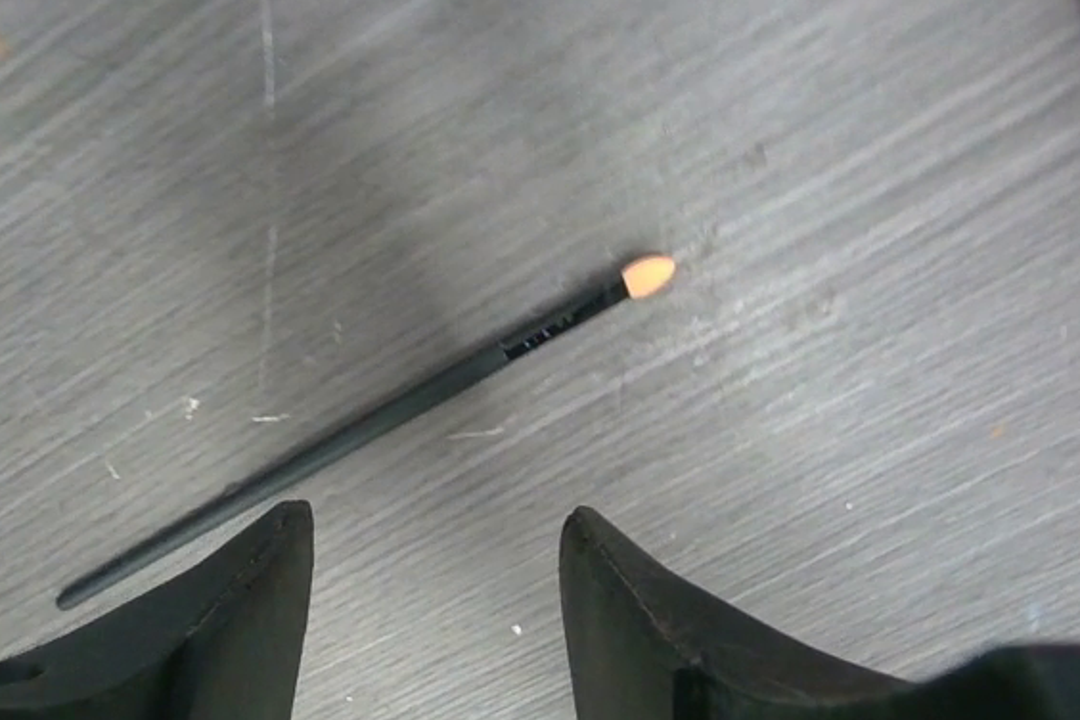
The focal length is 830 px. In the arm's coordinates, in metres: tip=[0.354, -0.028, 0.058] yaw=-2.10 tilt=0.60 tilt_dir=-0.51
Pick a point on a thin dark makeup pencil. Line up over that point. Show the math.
Thin dark makeup pencil: at (596, 299)
Going straight down, the gripper lands at: (437, 448)
Offset right in the picture ≈ 0.035 m
Offset up in the picture ≈ 0.035 m
Picture right, in the arm's axes = (cos(yaw), sin(yaw)) = (cos(-2.10), sin(-2.10)) = (-0.505, -0.863)
Picture up, in the arm's axes = (-sin(yaw), cos(yaw)) = (0.863, -0.505)
Move = offset right × picture right + offset up × picture up = 0.035 × (-0.505, -0.863) + 0.035 × (0.863, -0.505) = (0.013, -0.048) m
New position = tip + move = (0.354, -0.028) + (0.013, -0.048) = (0.367, -0.076) m
Length of the move = √(0.013² + (-0.048)²) = 0.050 m
Already lined up (within 0.02 m)? 0.050 ≥ 0.02, so no
